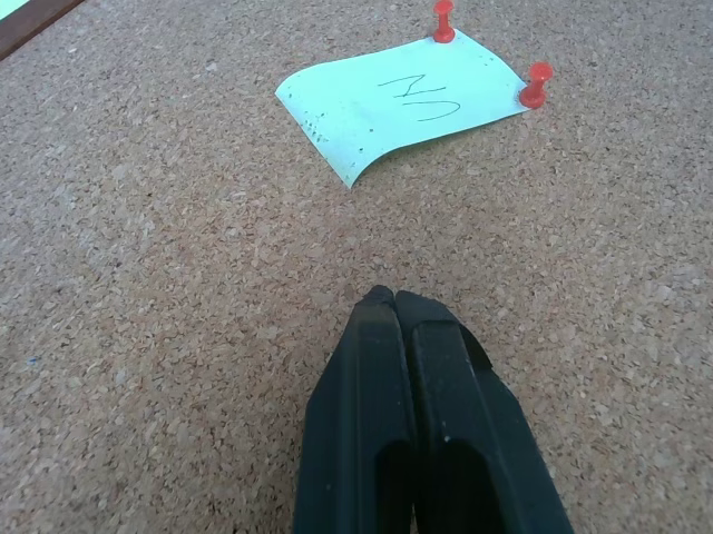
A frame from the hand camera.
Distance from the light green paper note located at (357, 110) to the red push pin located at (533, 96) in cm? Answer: 5.6 centimetres or so.
